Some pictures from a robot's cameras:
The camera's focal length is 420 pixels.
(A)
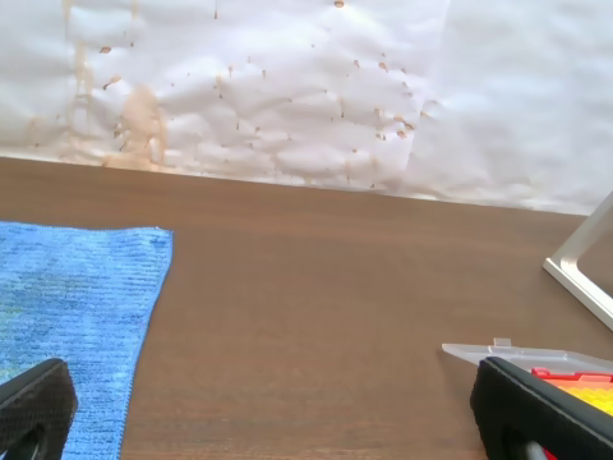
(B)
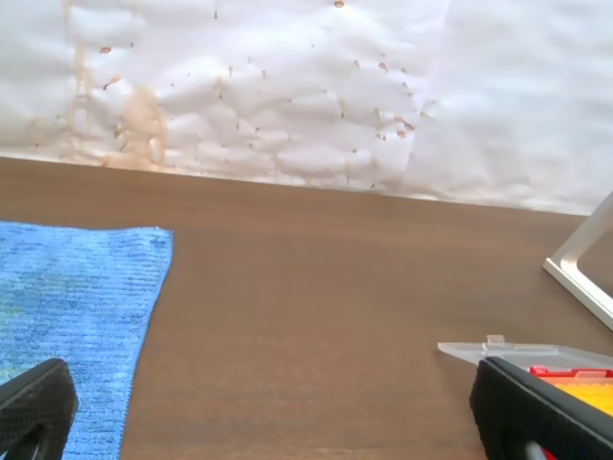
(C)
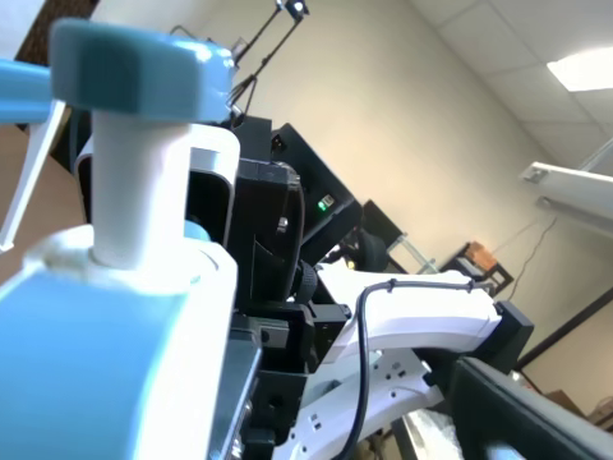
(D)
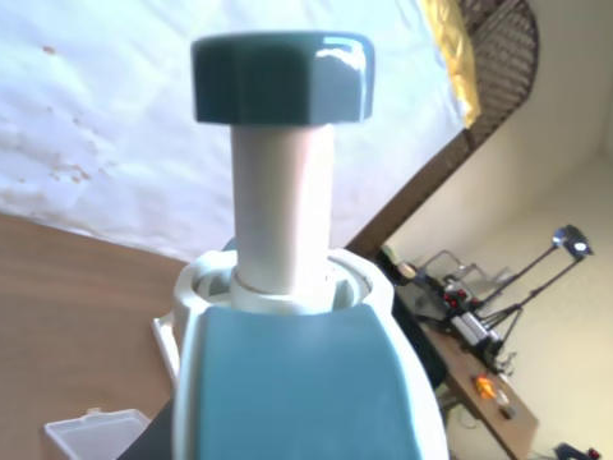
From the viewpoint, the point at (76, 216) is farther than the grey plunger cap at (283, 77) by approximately 0.581 metres.
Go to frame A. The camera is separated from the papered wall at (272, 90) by 0.564 metres.
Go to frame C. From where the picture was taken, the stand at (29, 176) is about 0.544 metres away.
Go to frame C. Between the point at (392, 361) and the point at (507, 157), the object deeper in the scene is the point at (507, 157).
